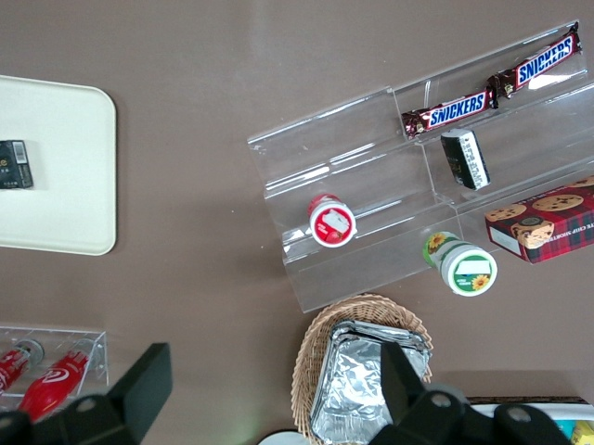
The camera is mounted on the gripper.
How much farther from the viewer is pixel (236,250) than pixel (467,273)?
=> 24.6 cm
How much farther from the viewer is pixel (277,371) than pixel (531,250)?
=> 28.6 cm
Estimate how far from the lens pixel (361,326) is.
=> 57.9 cm
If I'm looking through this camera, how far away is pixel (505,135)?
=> 56.8 cm
